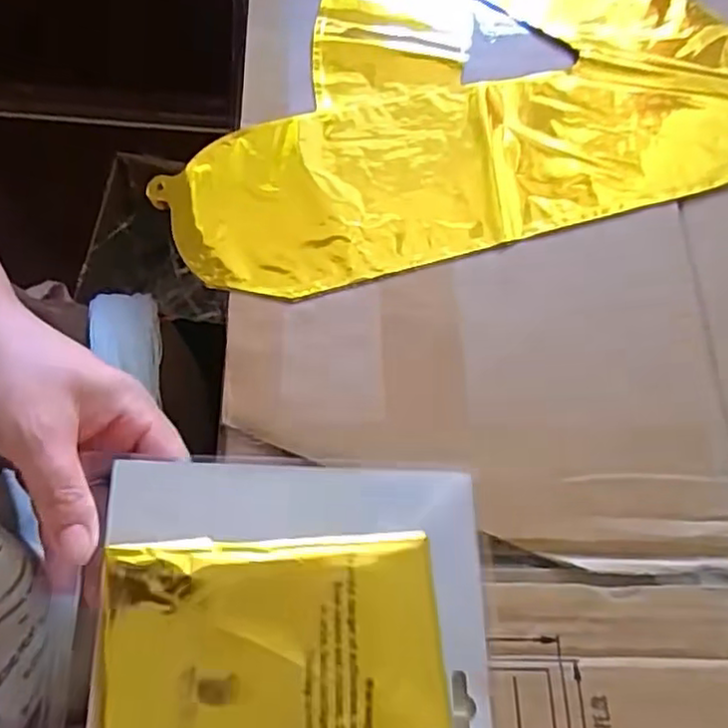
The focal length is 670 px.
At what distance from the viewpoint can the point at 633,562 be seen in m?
0.334

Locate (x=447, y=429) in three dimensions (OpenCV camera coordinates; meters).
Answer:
(0.039, 0.030, 0.337)

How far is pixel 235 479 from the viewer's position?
12.01 inches

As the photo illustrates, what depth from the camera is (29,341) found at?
0.274 m

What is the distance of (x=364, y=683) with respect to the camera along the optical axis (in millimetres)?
284

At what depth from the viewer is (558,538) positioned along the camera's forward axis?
33.2 centimetres

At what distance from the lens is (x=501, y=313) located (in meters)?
0.362

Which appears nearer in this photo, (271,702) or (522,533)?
(271,702)

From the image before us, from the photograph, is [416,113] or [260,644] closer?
[260,644]

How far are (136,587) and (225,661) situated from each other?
4.6 cm

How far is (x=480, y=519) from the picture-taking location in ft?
1.075

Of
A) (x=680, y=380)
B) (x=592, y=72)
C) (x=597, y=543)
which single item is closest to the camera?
(x=597, y=543)

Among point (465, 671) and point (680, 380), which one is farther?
point (680, 380)

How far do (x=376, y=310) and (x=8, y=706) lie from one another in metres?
0.265

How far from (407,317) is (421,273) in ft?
0.088

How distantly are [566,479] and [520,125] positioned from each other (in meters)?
0.203

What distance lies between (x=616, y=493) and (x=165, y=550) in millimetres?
212

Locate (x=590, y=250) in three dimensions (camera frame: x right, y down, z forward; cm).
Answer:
(12.2, -6.4, 38.1)

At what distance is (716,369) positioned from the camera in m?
0.374

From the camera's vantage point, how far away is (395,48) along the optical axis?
0.412 metres

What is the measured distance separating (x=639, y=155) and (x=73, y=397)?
1.111 ft

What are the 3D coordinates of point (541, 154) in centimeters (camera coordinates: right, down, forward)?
(10.1, -12.3, 39.5)

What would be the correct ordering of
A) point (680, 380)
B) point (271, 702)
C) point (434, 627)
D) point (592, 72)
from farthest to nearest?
point (592, 72)
point (680, 380)
point (434, 627)
point (271, 702)
